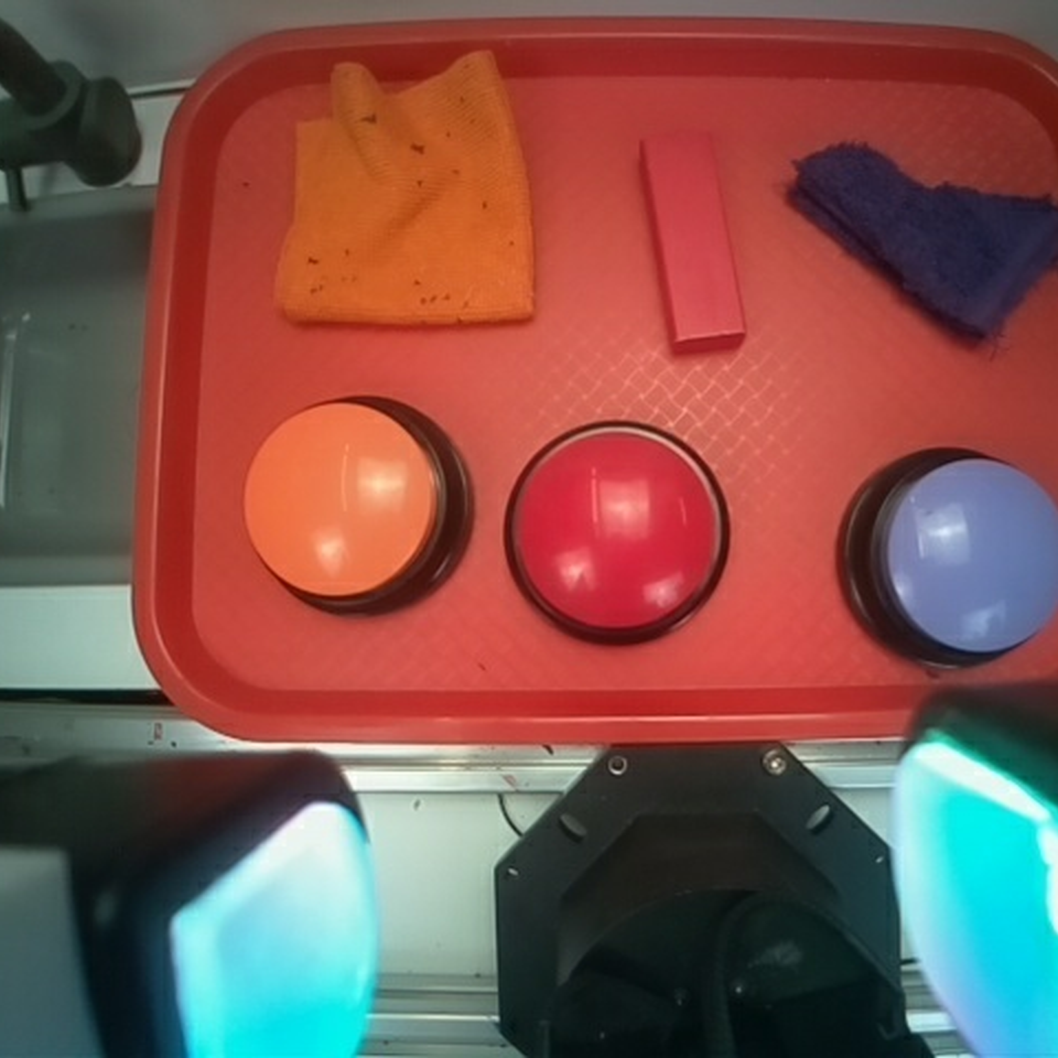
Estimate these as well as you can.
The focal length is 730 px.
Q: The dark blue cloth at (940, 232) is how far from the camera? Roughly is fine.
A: It's roughly 28 cm from the lens.
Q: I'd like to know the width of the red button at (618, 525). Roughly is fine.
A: Something like 8 cm.
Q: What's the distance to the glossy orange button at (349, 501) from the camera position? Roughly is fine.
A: About 26 cm.
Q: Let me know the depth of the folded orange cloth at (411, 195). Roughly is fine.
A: Approximately 28 cm.
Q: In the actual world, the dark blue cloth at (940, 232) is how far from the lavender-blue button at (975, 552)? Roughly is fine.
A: It comes to 13 cm.
